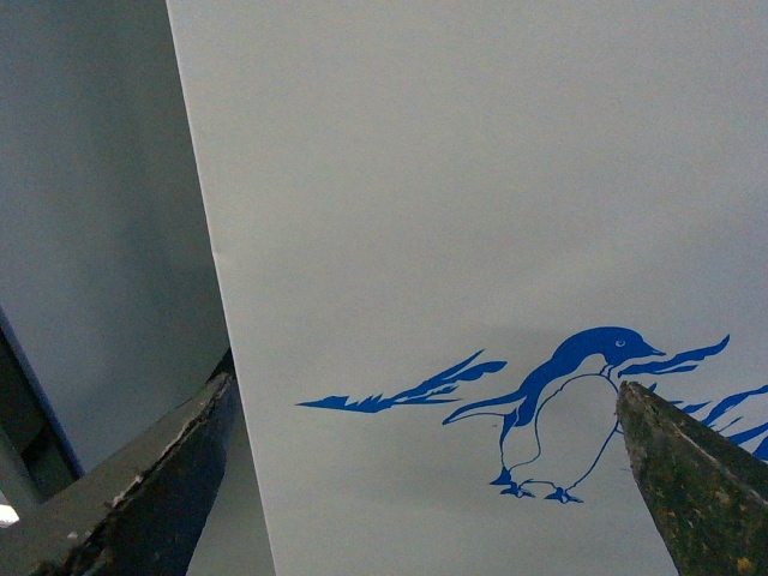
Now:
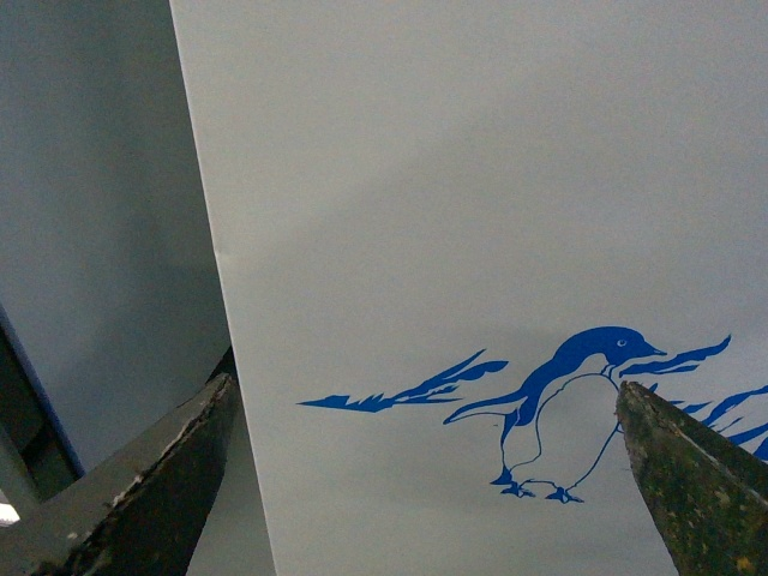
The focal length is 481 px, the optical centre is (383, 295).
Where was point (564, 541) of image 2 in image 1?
[564, 542]
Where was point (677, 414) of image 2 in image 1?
on the gripper
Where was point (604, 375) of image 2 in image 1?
[602, 375]
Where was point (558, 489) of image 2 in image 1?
[557, 489]
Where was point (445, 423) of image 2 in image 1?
[444, 423]
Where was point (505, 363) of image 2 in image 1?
[504, 363]
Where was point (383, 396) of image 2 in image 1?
[382, 397]
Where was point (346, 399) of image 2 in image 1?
[345, 399]
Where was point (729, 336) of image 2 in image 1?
[727, 336]
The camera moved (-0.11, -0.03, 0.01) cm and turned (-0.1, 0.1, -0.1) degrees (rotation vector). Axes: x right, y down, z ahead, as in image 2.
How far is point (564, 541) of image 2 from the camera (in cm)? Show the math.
Same point in image 1: (564, 542)
Lens distortion: small
Without the rotation = (564, 542) rotated by (0.1, -0.1, 0.1) degrees = (562, 541)
Disparity in x = 562 - 564 = -2 px, too small to triangulate
Depth by eye ≈ 29.8 cm
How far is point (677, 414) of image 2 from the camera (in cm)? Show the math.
Same point in image 1: it moves with the camera, so can't triangulate
Depth by eye ≈ 8.6 cm
